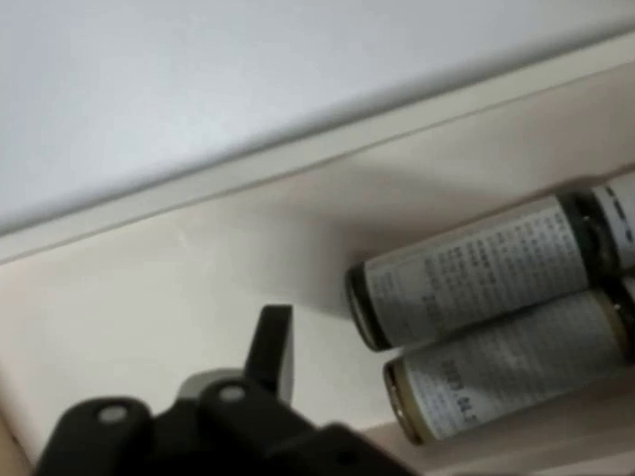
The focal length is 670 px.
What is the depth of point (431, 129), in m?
0.173
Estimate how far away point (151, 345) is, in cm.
19.9
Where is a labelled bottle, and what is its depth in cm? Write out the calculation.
Location: (536, 253)
Endpoints: (496, 214), (527, 306)
Span in the image = sqrt((527 - 496)**2 + (306 - 214)**2) = 97 px
Physical span ~ 2.4 cm
Distance = focal length * physical span / span in the image = 670 * 2.4 / 97 = 16.6 cm
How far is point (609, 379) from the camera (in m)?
0.175
